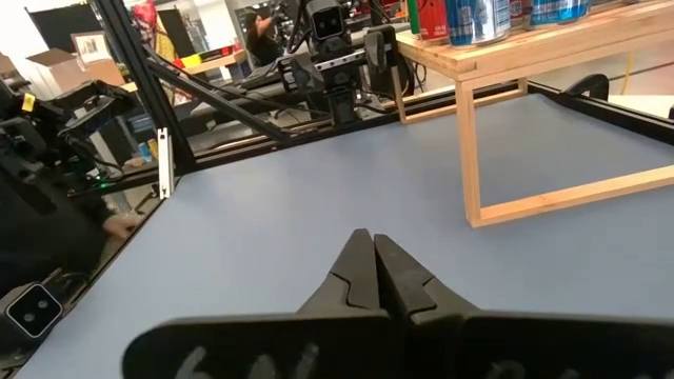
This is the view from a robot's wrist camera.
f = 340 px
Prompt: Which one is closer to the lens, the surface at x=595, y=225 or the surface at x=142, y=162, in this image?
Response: the surface at x=595, y=225

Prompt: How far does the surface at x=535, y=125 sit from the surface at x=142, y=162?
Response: 31.6 inches

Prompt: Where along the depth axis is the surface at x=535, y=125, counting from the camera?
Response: 20.7 inches

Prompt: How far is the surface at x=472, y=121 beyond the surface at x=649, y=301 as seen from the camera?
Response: 2.6 inches

